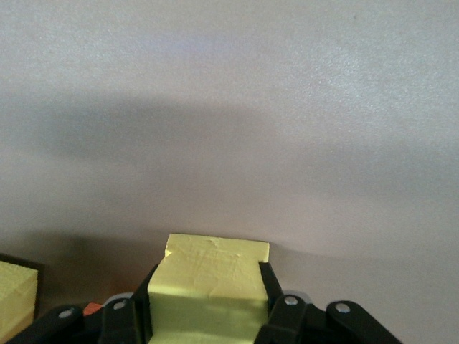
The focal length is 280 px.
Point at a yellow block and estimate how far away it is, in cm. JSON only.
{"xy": [208, 293], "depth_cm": 12.3}
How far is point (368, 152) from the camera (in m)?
0.160
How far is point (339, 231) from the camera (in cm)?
17.2
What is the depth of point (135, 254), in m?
0.182
